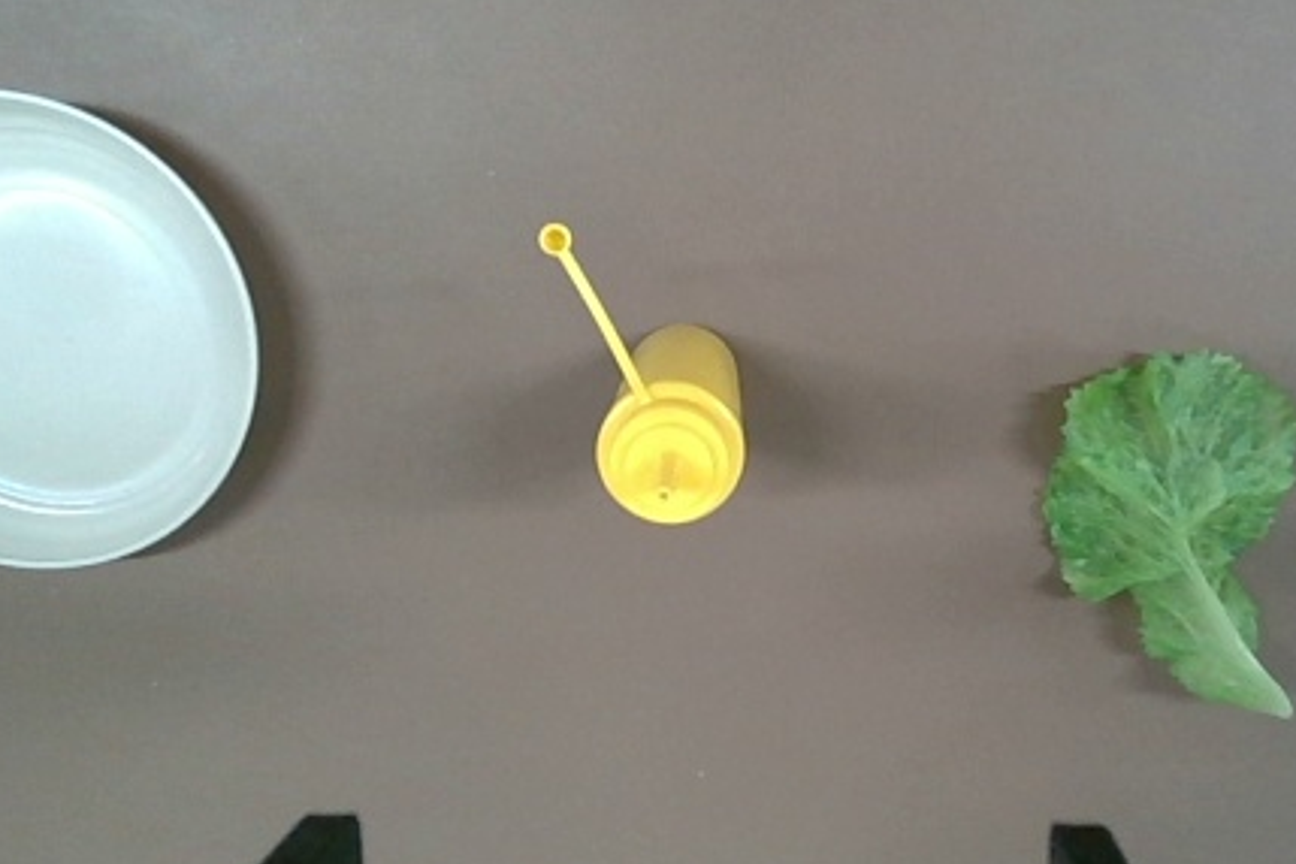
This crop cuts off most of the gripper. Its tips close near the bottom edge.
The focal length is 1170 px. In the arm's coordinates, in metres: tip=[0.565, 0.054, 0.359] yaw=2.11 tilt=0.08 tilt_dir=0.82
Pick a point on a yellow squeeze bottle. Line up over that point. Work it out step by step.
Yellow squeeze bottle: pixel (675, 427)
Going straight down, the gripper lands at: (737, 483)
Offset right in the picture ≈ -0.019 m
Offset up in the picture ≈ 0.018 m
Picture right, in the arm's axes = (cos(yaw), sin(yaw)) = (cos(2.11), sin(2.11)) = (-0.513, 0.858)
Picture up, in the arm's axes = (-sin(yaw), cos(yaw)) = (-0.858, -0.513)
Move = offset right · picture right + offset up · picture up = -0.019 · (-0.513, 0.858) + 0.018 · (-0.858, -0.513) = (-0.006, -0.026) m
Goal = tip + move = (0.565, 0.054) + (-0.006, -0.026) = (0.559, 0.028) m
Distance to move = √((-0.006)² + (-0.026)²) = 0.027 m
Lined up before moving (within 0.02 m)? 0.027 ≥ 0.02, so no
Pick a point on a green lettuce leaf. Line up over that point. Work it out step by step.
Green lettuce leaf: pixel (1170, 478)
Going straight down, the gripper lands at: (737, 483)
Offset right in the picture ≈ 0.187 m
Offset up in the picture ≈ -0.033 m
Picture right, in the arm's axes = (cos(yaw), sin(yaw)) = (cos(2.11), sin(2.11)) = (-0.513, 0.858)
Picture up, in the arm's axes = (-sin(yaw), cos(yaw)) = (-0.858, -0.513)
Move = offset right · picture right + offset up · picture up = 0.187 · (-0.513, 0.858) + (-0.033) · (-0.858, -0.513) = (-0.068, 0.177) m
Goal = tip + move = (0.565, 0.054) + (-0.068, 0.177) = (0.497, 0.231) m
Distance to move = √((-0.068)² + 0.177²) = 0.190 m
Lined up before moving (within 0.02 m)? 0.190 ≥ 0.02, so no
